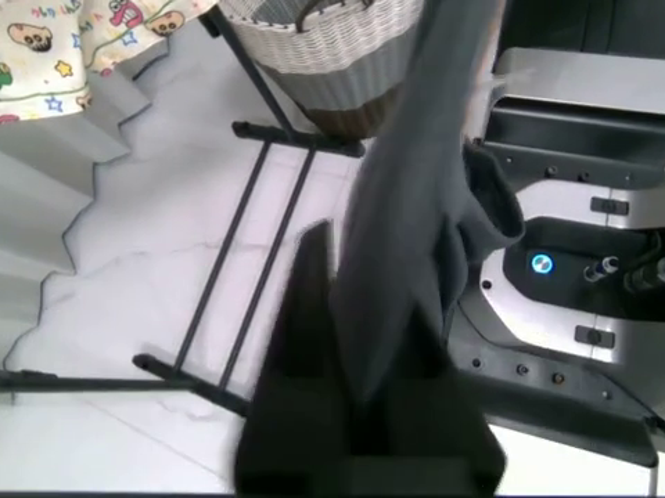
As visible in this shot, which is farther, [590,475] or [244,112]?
[244,112]

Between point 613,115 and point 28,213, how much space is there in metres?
1.417

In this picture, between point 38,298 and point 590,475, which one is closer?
point 590,475

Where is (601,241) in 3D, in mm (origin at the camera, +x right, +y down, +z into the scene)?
(213, -6, 370)

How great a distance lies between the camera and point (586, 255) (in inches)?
14.56

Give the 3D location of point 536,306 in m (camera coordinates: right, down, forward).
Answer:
(0.155, 0.044, 0.354)

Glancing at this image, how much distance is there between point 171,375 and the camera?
112.5 cm

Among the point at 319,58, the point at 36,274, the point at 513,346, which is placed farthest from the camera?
the point at 36,274

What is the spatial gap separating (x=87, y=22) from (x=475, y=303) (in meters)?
0.608

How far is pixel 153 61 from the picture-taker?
1.503 m

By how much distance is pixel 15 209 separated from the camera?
1210 millimetres

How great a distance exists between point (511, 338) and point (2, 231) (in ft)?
4.321

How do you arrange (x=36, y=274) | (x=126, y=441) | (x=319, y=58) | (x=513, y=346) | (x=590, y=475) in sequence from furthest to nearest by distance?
(x=36, y=274), (x=126, y=441), (x=319, y=58), (x=513, y=346), (x=590, y=475)

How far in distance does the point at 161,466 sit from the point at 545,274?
1.067 m

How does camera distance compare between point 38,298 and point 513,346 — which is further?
point 38,298

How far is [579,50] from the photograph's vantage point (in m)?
0.384

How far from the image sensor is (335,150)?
1.237 meters

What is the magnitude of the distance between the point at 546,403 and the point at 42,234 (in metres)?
1.399

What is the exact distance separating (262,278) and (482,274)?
0.874m

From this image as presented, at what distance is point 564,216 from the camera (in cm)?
37.3

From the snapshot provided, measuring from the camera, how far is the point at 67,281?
4.332 feet

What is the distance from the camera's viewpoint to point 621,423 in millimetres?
331

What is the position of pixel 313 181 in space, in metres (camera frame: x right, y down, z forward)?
(-0.055, -0.185, 1.243)
